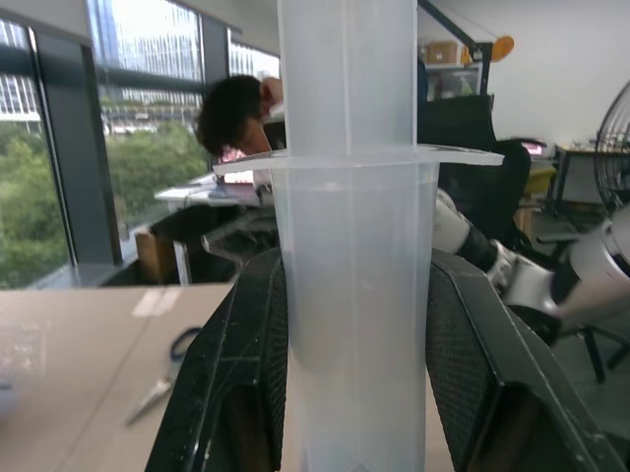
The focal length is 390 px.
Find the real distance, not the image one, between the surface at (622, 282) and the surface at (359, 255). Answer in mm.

Roughly 296 millimeters

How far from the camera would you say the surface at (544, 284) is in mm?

Roughly 328 millimeters

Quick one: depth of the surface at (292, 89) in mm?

Roughly 81 millimeters

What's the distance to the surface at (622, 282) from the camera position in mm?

Roughly 280 millimeters

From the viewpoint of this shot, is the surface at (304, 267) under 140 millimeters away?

Yes

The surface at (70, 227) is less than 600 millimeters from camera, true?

No

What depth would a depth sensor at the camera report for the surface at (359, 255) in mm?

Roughly 80 millimeters

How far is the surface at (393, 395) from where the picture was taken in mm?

Roughly 89 millimeters

